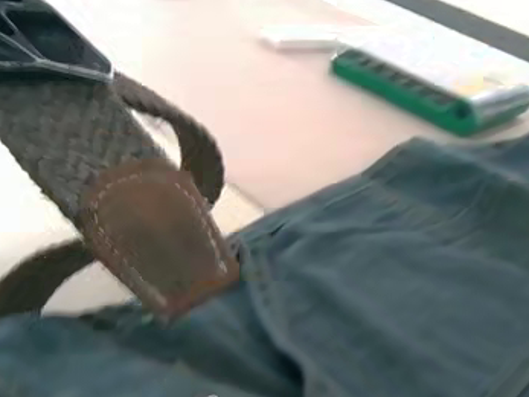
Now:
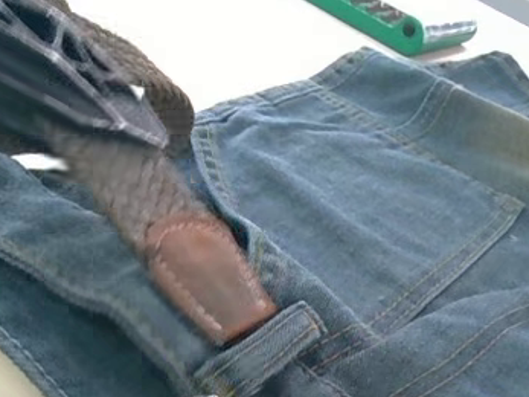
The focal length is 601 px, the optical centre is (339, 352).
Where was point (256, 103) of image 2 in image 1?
[307, 209]
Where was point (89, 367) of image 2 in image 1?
out of view
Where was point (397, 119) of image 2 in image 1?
[450, 211]
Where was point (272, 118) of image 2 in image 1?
[322, 225]
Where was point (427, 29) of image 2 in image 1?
[480, 109]
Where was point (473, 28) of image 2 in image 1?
[528, 100]
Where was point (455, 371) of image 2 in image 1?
out of view
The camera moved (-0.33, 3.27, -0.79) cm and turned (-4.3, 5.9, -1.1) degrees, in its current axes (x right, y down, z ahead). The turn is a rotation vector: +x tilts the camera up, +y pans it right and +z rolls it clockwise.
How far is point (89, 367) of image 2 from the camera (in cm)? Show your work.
In image 1: out of view, so can't triangulate
Estimated depth ≈ 16.3 cm
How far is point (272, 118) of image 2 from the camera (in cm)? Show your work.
In image 1: (322, 225)
Lens distortion: small
Without the rotation = (322, 225) rotated by (4.3, -5.9, 1.1) degrees = (262, 175)
Parallax in y = 175 - 118 = 57 px
Pixels from centre = 175 - 352 = -177 px
Depth = (focal length * move down - pixels from centre * move ahead) / parallax = (601 * 3.27 - (-177) * (-0.79)) / 57 = (1965.27 - 139.83) / 57 = 1825.44 / 57 = 32.0 cm
